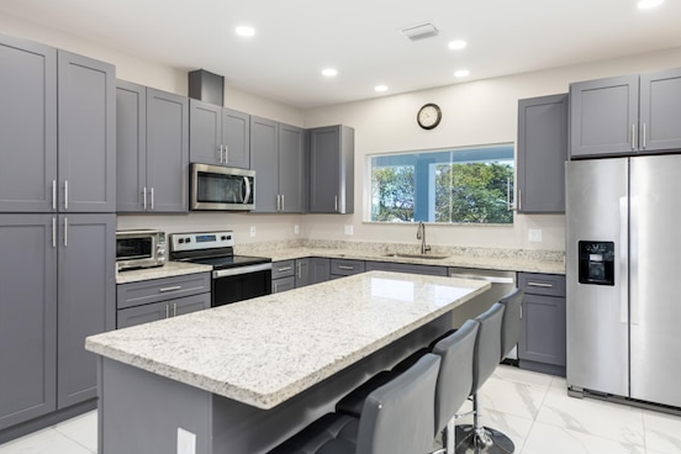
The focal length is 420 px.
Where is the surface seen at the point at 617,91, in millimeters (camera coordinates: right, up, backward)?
(2092, 1021, -3106)

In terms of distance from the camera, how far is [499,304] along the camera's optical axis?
2117 mm

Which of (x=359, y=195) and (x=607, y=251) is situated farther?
(x=359, y=195)

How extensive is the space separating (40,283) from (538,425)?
3279mm

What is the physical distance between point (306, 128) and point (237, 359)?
4408 millimetres

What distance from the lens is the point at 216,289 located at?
3.54 meters

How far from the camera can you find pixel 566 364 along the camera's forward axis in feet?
10.5

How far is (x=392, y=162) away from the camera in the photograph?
5032mm

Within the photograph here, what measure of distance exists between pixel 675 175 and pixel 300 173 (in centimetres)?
363

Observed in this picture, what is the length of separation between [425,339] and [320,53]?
2.52m

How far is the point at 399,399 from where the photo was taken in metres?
1.11

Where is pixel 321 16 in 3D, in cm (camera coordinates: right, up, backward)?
(-13, 148, -291)

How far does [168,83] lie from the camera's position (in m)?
3.91

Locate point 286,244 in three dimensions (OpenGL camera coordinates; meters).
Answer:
(-0.69, -0.23, -5.41)

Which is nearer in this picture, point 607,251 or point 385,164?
point 607,251

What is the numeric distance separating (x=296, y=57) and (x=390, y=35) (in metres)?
0.92

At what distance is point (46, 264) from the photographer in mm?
2623

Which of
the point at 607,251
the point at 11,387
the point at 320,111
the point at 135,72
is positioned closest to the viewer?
the point at 11,387

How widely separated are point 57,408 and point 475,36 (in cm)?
392

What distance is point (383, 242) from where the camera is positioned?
4.98 meters

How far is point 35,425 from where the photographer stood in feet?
8.65

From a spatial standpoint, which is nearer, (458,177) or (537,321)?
(537,321)

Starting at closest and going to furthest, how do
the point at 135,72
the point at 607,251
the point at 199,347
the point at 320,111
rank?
the point at 199,347
the point at 607,251
the point at 135,72
the point at 320,111
